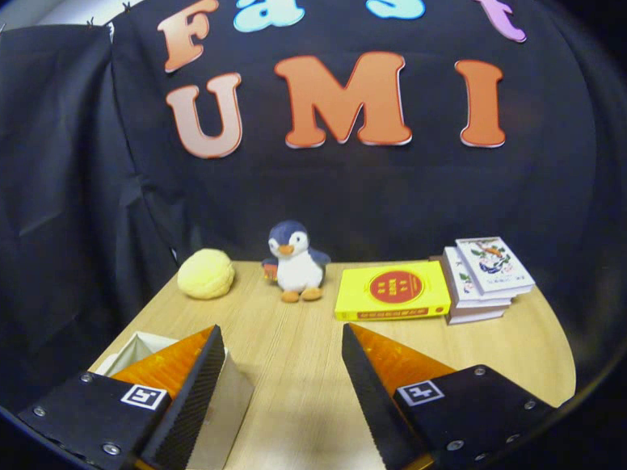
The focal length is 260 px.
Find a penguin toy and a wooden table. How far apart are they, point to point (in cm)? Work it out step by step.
Penguin toy: at (295, 261), depth ~ 66.1 cm
Wooden table: at (288, 404), depth ~ 37.1 cm
Difference in the image plane ~ 26.9 cm
Depth difference = 66.1 - 37.1 = 29.0 cm
Straight-line distance = sqrt(difference in the image plane**2 + depth difference**2) = sqrt(26.9**2 + 29.0**2) = 39.6 cm
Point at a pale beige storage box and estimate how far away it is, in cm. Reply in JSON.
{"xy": [228, 404], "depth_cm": 30.1}
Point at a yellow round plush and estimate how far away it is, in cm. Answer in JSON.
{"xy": [205, 274], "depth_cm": 67.4}
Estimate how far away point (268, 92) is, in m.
0.737
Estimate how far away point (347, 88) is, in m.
0.658
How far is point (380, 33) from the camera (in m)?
0.543
